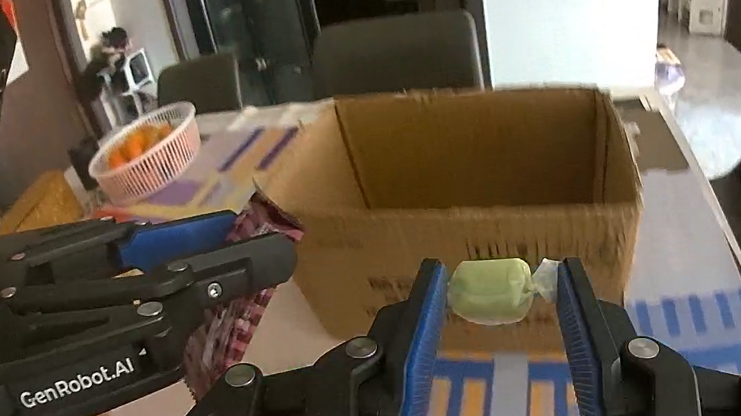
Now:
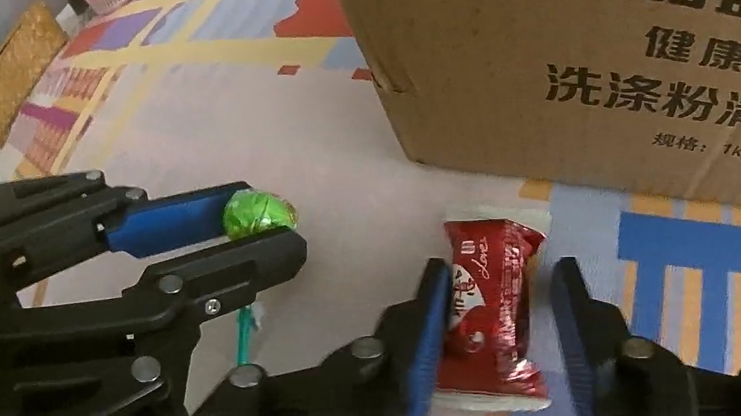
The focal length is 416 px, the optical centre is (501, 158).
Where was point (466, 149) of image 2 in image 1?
[349, 332]
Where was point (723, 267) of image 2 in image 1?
[462, 377]
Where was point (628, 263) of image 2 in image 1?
hidden
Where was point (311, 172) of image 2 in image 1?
[288, 340]
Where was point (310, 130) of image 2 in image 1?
[286, 321]
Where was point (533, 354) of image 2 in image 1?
hidden
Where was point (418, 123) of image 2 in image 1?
[329, 322]
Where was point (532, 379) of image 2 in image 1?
hidden
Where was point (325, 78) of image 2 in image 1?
[291, 294]
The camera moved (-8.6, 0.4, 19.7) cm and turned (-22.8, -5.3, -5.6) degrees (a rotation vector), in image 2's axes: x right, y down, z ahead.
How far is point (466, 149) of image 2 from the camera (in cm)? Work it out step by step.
Same point in image 1: (349, 332)
Lens distortion: too large to triangulate
Depth by eye: about 13.5 cm
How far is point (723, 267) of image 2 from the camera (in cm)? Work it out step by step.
Same point in image 1: (462, 377)
Lens distortion: too large to triangulate
Depth by eye: about 12.3 cm
